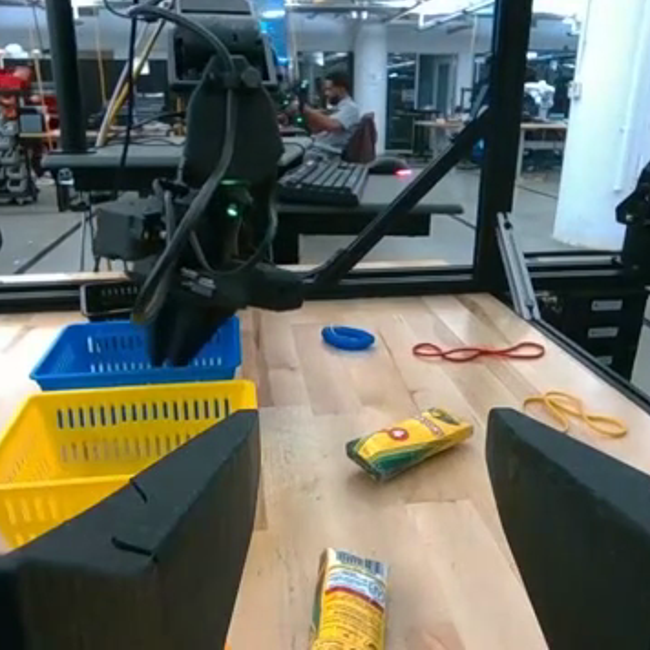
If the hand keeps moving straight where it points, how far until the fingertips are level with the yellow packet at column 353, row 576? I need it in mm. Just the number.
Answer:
132
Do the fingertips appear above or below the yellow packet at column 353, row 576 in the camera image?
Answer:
above
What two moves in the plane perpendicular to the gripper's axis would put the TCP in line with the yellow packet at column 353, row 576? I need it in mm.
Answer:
right 3, then down 156
